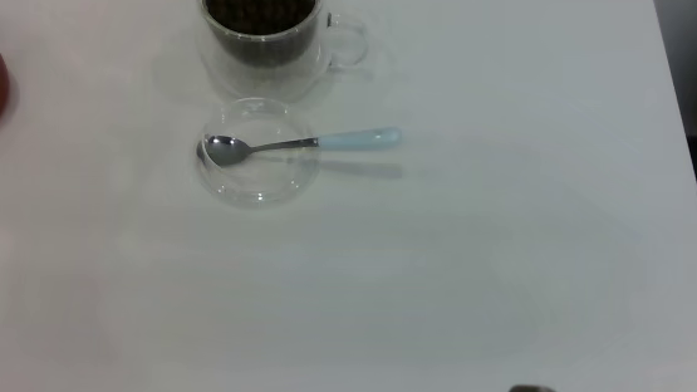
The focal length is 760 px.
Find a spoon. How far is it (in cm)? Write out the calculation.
Location: (227, 151)
Edges: (206, 151), (398, 142)
Apparent size = √((398 - 206)² + (151 - 142)²) = 192 px
True size ≈ 14.0 cm
Distance = focal length · true size / apparent size = 760 · 14.0 / 192 = 55.4 cm
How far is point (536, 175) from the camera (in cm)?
56.4
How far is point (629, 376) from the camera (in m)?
0.490
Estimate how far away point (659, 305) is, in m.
0.517
